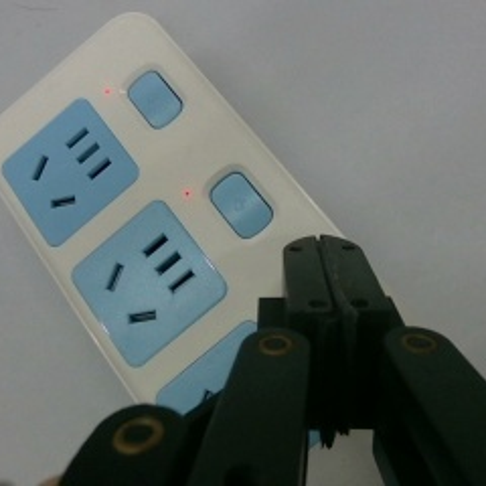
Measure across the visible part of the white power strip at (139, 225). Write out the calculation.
Actual size ≈ 6.9 cm
Endpoints: (64, 291), (251, 129)
Apparent size = √((251 − 64)² + (291 − 129)²) = 247 px
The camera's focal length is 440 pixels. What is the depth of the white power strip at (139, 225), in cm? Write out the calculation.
Depth = focal length × actual size / apparent size = 440 × 6.9 / 247 = 12.3 cm
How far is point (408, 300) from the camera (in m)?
0.14
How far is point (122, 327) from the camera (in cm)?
11.8
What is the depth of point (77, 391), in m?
0.15
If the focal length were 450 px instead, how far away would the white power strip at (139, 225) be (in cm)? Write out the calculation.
Depth = focal length × actual size / apparent size = 450 × 6.9 / 247 = 12.6 cm
